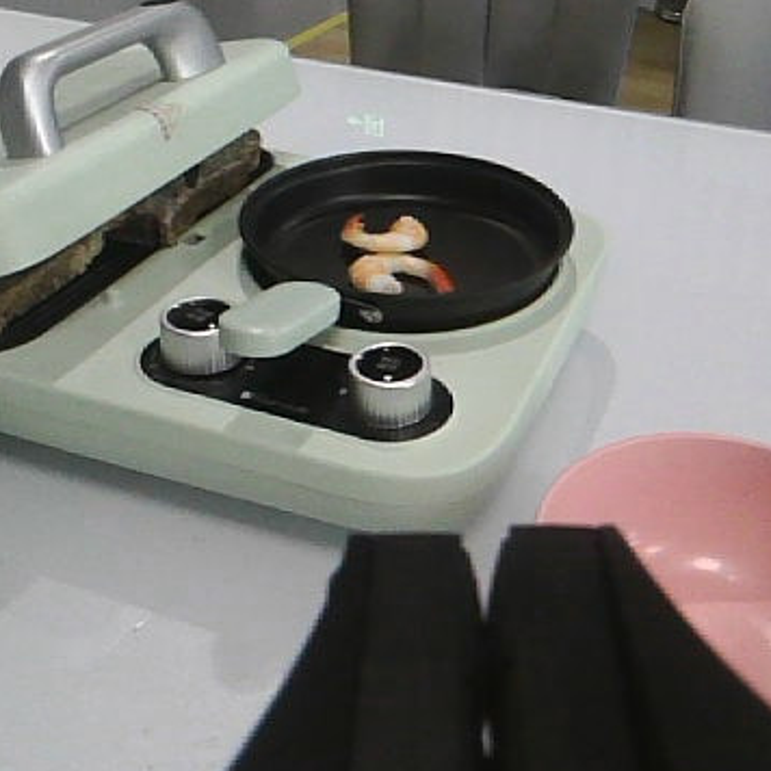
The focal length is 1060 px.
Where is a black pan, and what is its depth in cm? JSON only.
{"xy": [497, 224], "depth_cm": 56.5}
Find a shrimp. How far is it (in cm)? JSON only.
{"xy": [371, 269], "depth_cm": 50.1}
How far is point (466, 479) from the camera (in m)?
0.392
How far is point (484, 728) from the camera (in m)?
0.082
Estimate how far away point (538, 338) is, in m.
0.466
